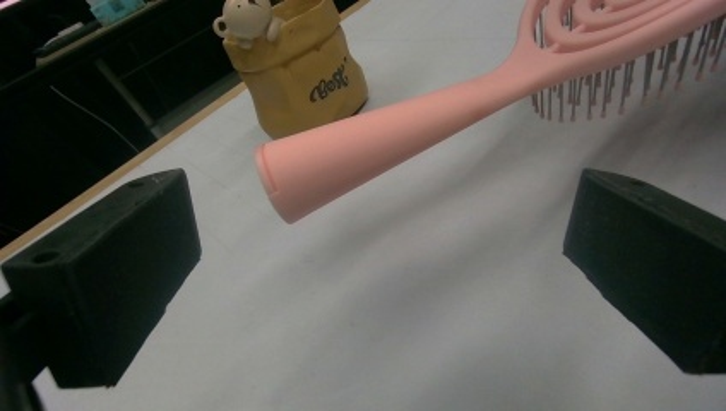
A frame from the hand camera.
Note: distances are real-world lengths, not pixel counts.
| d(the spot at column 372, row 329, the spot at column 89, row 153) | 155 centimeters |
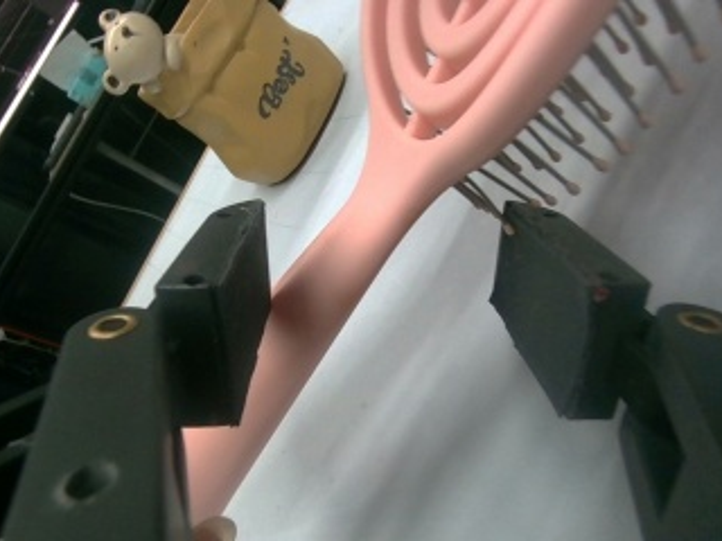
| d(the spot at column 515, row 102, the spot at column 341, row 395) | 10 centimeters |
